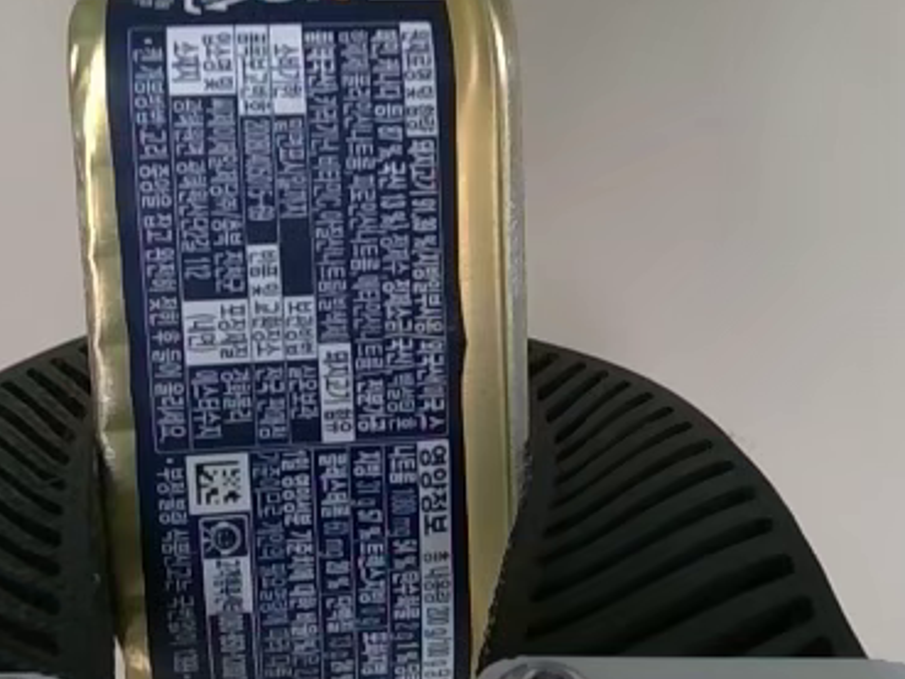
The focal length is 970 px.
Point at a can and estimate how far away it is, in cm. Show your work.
Pixel: (300, 175)
Edge pixels: (92, 358), (522, 327)
Size in the image = √((522 − 92)² + (358 − 327)²) = 431 px
Physical size ≈ 4.5 cm
Depth = focal length × physical size / size in the image = 970 × 4.5 / 431 = 10.1 cm
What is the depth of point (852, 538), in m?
0.333
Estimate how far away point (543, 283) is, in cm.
29.9
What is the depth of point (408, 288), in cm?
10.0
